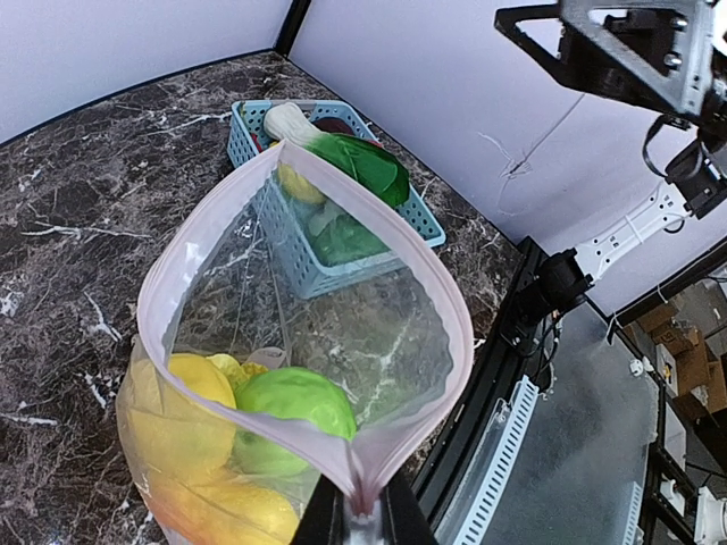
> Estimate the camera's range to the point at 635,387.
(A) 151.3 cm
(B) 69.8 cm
(B)
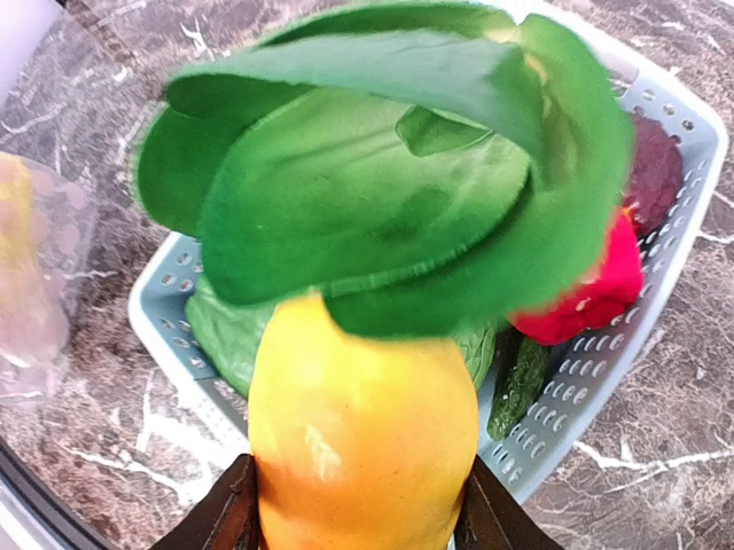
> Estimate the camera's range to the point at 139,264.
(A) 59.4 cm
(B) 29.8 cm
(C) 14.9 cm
(B)
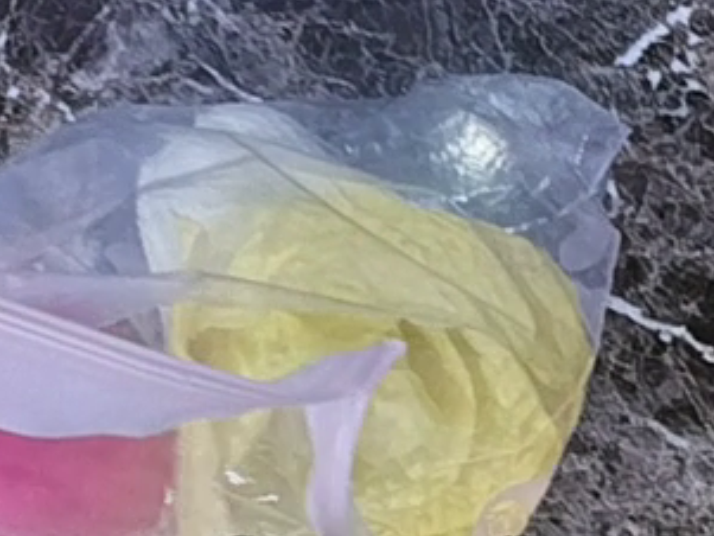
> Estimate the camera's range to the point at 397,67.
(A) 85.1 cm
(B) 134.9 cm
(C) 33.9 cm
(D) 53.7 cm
(C)
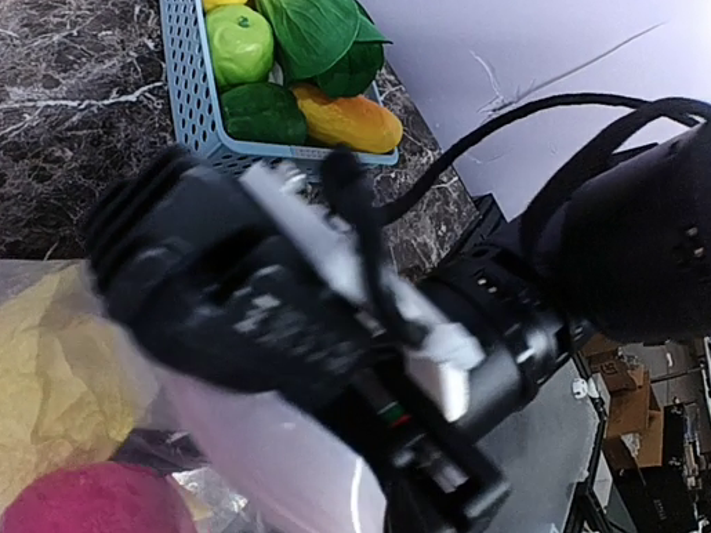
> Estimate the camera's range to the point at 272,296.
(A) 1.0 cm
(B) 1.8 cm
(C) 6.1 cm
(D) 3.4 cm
(C)
